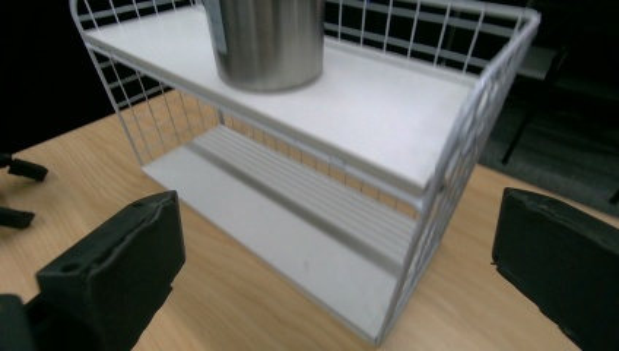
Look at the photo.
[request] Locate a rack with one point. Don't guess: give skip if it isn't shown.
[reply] [380, 103]
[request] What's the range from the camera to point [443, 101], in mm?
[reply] Approximately 230mm.
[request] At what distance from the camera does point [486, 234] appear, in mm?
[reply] It's roughly 393mm from the lens.
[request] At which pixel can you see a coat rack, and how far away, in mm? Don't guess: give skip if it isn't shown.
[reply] skip
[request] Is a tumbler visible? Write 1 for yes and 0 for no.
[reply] 1
